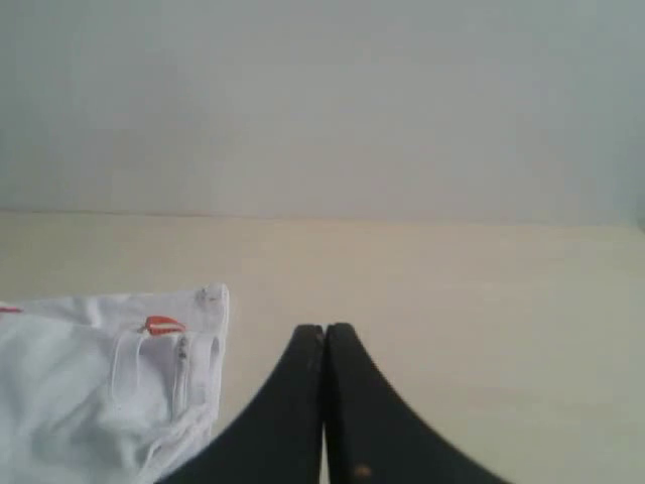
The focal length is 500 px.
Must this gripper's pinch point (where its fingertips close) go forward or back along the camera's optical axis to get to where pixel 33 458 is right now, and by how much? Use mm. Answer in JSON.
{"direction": "forward", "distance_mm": 211}

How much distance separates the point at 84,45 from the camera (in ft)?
1.858

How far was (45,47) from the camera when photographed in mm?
569

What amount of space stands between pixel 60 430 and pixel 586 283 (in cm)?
53.4

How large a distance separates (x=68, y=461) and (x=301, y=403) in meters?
0.323

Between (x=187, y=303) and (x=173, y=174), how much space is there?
221mm

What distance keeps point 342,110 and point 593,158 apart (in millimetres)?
317

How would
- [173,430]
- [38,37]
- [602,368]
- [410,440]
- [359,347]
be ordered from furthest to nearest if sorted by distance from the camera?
[38,37]
[602,368]
[173,430]
[359,347]
[410,440]

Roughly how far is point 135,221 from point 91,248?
0.279ft

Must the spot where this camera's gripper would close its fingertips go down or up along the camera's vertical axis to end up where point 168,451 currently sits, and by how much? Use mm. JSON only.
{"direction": "down", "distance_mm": 112}

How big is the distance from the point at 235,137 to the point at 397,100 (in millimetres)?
206

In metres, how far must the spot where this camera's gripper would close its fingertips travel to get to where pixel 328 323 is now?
0.373

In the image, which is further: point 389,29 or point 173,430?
point 389,29

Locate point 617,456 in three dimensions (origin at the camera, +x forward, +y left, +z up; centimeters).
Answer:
(35.4, -21.0, -16.4)

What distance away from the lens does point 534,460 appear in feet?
1.147

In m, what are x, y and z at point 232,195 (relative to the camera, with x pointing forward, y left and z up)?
(0.680, 0.122, 0.041)

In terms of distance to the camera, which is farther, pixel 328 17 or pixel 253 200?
pixel 253 200

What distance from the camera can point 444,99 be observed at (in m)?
0.582

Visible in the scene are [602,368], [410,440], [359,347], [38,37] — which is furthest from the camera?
[38,37]

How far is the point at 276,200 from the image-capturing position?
0.681m

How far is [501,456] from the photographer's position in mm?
352

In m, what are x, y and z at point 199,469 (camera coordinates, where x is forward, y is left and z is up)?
(0.063, 0.015, -0.031)

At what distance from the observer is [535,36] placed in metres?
0.535

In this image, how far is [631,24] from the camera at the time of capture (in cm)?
52.3

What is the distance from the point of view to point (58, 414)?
360 mm

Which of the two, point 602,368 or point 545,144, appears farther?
point 545,144

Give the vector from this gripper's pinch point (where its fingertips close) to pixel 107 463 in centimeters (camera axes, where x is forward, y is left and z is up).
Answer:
(20.2, 13.9, -12.0)
